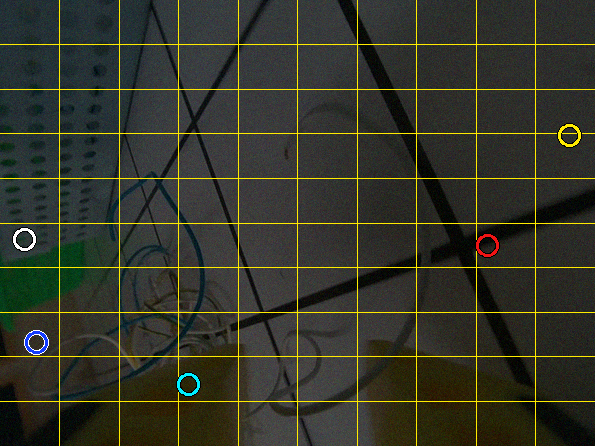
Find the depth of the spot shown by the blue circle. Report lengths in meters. Maybe 0.656 m.
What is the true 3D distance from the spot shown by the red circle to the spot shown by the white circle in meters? About 0.350 m, straight-line.
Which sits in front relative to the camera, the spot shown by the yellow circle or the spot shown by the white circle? The closer one is the spot shown by the yellow circle.
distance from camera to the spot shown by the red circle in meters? Approximately 0.084 m.
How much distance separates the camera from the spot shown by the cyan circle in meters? The spot shown by the cyan circle sits about 0.071 m away.
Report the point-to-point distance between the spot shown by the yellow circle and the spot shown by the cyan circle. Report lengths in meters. Straight line: 0.087 m.
